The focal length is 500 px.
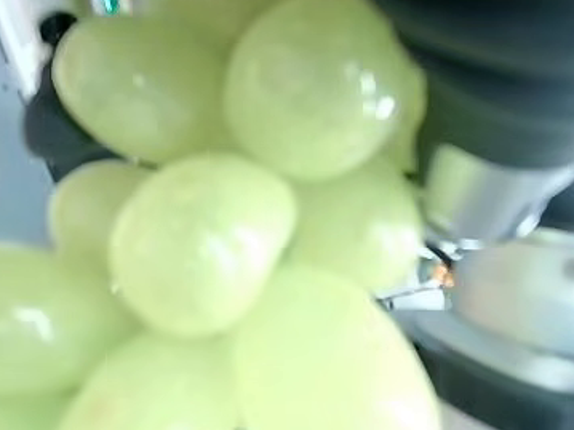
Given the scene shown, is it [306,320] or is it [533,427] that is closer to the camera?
[306,320]

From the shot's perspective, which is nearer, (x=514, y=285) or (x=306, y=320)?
(x=306, y=320)

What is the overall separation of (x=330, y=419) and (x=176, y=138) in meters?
0.046

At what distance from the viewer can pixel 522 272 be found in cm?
21.7

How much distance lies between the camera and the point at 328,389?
2.57 inches

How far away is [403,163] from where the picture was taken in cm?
9.3

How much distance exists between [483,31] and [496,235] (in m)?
0.042

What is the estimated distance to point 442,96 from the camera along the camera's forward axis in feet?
0.243

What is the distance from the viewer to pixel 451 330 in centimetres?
22.9

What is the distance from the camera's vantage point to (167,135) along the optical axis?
3.07 inches

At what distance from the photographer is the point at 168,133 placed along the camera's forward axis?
0.078 m

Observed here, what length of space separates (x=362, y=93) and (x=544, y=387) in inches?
7.18

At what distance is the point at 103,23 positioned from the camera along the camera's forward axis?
7.7 cm

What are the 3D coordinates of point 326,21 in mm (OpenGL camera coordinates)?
(5, 26, -68)

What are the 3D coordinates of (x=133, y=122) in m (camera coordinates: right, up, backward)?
(-0.024, 0.015, -0.076)

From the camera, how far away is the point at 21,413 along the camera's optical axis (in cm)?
6.7

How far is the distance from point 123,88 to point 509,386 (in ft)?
0.634

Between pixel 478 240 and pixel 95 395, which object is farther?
pixel 478 240

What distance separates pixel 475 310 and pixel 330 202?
6.67 inches

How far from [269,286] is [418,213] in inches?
1.41

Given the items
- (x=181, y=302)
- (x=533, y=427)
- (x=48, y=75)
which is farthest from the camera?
(x=533, y=427)

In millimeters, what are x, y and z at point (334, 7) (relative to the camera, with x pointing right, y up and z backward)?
(6, 29, -69)

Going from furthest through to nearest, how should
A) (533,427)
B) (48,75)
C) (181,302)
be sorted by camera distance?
(533,427), (48,75), (181,302)
